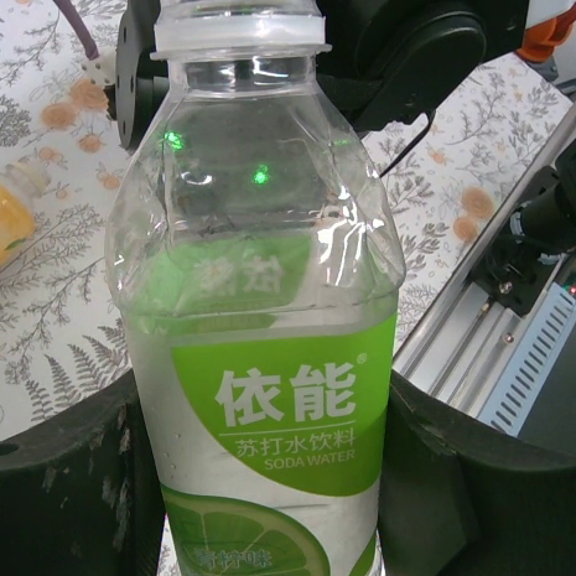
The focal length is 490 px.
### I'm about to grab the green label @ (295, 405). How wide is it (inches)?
1.4 in

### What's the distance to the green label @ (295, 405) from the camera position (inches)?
3.6 in

